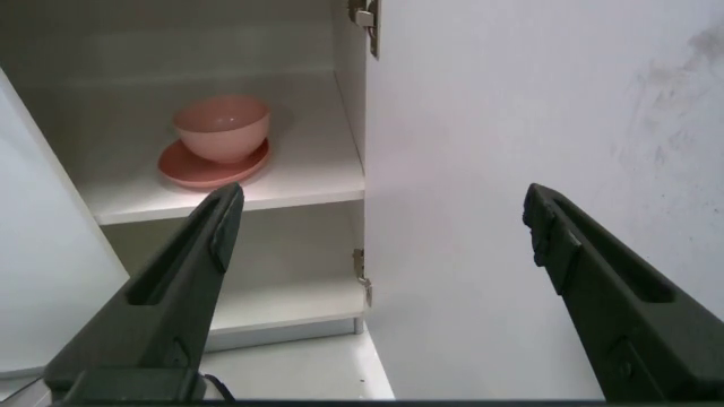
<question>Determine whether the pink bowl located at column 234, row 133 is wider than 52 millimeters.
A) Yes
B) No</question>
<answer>A</answer>
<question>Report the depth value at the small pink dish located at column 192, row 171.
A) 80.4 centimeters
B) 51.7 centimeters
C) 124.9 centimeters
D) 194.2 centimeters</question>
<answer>B</answer>
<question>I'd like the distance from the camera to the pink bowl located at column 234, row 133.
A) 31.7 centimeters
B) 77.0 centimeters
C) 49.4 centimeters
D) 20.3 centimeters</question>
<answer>C</answer>
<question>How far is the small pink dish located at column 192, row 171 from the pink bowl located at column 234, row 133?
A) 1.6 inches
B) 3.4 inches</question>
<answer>B</answer>
